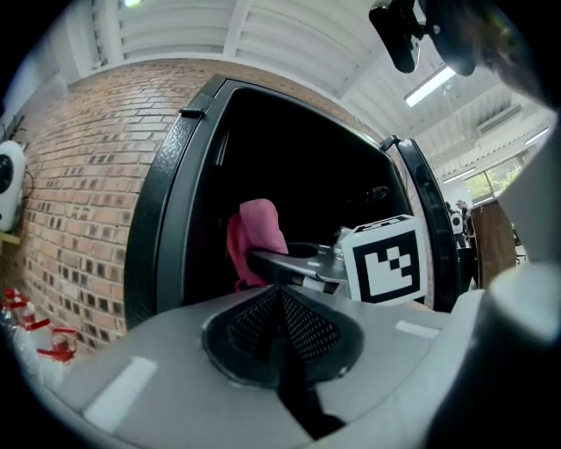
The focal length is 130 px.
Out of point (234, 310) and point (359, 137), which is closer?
point (234, 310)

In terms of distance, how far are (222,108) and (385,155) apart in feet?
0.995

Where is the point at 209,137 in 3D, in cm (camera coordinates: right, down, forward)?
(-5.0, -6.0, 7.8)

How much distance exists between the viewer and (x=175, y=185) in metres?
0.061

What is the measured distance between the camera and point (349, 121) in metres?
1.122

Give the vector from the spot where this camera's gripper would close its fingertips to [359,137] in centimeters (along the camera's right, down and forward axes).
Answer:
(12.9, -19.9, 7.5)

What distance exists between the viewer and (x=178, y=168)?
6.4 centimetres

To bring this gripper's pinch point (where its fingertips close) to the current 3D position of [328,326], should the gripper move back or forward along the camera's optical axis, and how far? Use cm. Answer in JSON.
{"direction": "back", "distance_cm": 5.3}

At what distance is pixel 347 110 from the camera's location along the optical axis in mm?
1245

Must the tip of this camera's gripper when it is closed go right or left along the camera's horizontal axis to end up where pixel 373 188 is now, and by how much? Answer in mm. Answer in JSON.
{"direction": "right", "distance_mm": 185}

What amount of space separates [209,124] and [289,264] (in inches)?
5.86

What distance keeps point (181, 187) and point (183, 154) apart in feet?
0.078

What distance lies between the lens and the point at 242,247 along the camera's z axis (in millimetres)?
180

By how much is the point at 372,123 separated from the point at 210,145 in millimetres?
2687

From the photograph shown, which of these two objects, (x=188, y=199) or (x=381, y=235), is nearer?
(x=188, y=199)

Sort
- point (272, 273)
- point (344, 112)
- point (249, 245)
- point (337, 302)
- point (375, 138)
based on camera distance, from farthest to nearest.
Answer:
point (375, 138), point (344, 112), point (249, 245), point (272, 273), point (337, 302)

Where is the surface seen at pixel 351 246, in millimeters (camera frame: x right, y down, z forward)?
(57, 20, 96)

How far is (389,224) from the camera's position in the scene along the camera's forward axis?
0.085 m

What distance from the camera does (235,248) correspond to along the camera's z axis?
0.184 meters

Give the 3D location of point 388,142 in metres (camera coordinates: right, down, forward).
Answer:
(0.241, -0.176, 0.218)

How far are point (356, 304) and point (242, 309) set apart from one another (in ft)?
0.224

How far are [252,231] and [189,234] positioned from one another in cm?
11.6

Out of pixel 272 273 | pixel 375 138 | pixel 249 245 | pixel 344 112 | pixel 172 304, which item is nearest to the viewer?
pixel 172 304

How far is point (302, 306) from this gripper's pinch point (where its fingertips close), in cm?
3.2

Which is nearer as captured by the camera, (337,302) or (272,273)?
(337,302)

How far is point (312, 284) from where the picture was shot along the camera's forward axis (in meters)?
0.126

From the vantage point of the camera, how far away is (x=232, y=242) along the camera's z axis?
7.32 inches
